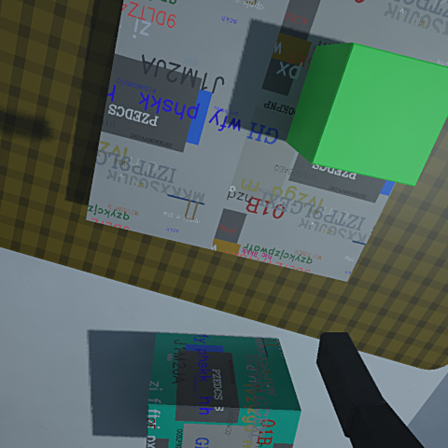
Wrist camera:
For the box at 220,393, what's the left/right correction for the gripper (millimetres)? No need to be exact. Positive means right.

+26

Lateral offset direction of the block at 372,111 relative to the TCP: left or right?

right

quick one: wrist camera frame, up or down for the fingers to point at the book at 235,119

up

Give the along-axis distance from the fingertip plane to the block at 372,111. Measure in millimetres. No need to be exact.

78

